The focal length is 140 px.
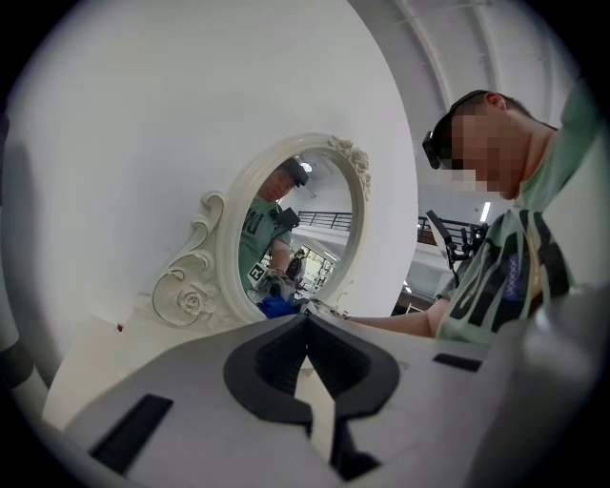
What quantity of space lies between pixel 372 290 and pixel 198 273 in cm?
91.8

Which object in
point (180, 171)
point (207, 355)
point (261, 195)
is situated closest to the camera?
point (207, 355)

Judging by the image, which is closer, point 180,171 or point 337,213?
point 180,171

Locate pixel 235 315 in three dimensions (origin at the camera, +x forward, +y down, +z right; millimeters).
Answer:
(327, 180, -178)

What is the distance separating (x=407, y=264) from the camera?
1.518 meters

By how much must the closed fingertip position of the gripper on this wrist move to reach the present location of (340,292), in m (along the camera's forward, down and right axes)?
(0.477, 0.149, 0.141)

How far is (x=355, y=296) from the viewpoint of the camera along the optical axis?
0.702 metres

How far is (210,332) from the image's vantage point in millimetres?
293

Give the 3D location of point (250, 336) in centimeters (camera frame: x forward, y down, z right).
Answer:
(7.1, 5.3, -3.2)

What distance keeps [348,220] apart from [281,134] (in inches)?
16.65

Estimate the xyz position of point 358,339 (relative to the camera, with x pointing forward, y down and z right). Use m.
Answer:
(0.068, 0.053, 0.029)

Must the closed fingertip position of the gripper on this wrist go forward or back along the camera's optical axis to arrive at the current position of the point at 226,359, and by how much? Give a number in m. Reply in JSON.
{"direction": "back", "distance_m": 0.060}

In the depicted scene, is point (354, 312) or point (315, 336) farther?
point (354, 312)

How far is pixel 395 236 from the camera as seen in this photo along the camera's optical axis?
38.89 inches

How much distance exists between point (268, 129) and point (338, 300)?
2.155 ft

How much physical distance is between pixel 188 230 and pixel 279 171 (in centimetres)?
25.6

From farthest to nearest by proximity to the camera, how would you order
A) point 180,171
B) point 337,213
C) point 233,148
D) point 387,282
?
point 387,282, point 337,213, point 233,148, point 180,171

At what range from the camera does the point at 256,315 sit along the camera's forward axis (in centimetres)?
36.0

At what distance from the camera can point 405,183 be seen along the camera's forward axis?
102.2cm

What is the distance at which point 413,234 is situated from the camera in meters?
1.490

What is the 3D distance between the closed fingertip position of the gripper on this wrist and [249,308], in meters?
0.301

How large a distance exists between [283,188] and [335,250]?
0.340 m

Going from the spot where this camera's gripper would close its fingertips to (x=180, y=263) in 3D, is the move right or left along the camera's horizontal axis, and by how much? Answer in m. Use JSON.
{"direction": "left", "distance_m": 0.260}

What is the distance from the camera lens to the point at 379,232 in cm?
76.6

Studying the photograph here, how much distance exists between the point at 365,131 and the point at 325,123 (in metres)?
0.288

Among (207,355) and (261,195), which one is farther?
(261,195)

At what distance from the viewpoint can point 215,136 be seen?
231 millimetres
